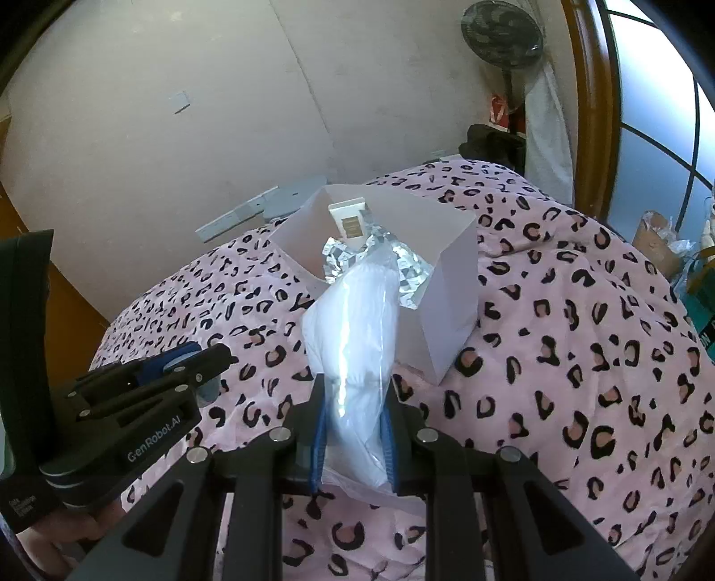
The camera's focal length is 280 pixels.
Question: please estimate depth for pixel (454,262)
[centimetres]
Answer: Maybe 20.7 cm.

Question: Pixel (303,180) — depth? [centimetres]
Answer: Estimated at 109.9 cm.

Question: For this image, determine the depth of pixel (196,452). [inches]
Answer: 2.5 in, roughly.

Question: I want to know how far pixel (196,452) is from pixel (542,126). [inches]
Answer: Close to 54.8 in.

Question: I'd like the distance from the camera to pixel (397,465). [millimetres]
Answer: About 66 mm.

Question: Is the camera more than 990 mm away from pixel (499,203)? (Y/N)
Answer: N

